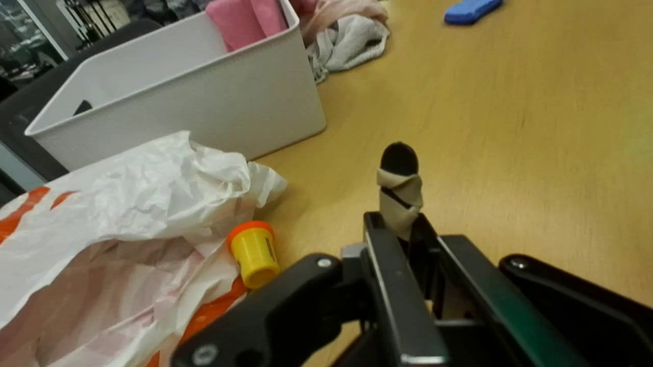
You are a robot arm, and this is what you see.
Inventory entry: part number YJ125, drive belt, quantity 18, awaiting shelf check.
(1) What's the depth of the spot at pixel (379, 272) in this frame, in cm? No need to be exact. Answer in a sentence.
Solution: From the lens, the spot at pixel (379, 272) is about 11cm away.
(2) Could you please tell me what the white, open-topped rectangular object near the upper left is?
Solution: A plastic storage bin
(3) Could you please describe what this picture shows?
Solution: A black gripper reaches over a wooden-looking table that holds a crumpled white bag, a small yellow container with an orange lid, a white bin, some cloths and a blue object.
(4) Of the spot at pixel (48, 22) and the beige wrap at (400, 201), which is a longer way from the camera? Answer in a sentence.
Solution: From the camera's viewpoint, the farther of the spot at pixel (48, 22) and the beige wrap at (400, 201) is the spot at pixel (48, 22).
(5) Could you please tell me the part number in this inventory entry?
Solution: YJ125
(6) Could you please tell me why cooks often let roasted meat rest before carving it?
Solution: Resting helps the meat hold on to more of its juices when it is cut.
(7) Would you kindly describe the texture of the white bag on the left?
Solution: The bag looks thin and crinkled, with many creases.
